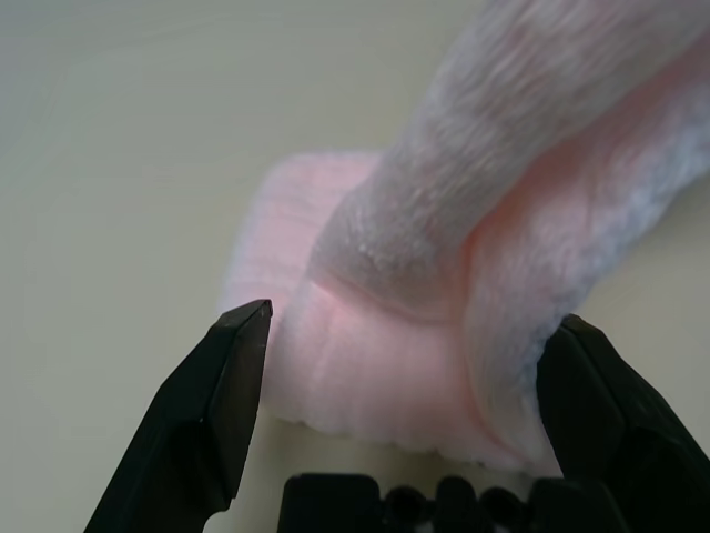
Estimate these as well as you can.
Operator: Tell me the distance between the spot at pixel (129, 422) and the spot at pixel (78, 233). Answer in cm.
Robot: Close to 11.0 centimetres.
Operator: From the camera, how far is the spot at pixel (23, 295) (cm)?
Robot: Roughly 18.9 centimetres.
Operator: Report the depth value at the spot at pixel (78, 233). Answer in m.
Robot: Maybe 0.210 metres.
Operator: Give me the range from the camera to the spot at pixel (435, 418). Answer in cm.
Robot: It's about 13.0 centimetres away.
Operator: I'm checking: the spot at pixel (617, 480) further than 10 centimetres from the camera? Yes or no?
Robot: no
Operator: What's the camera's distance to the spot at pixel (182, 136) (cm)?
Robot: Roughly 25.2 centimetres from the viewpoint.
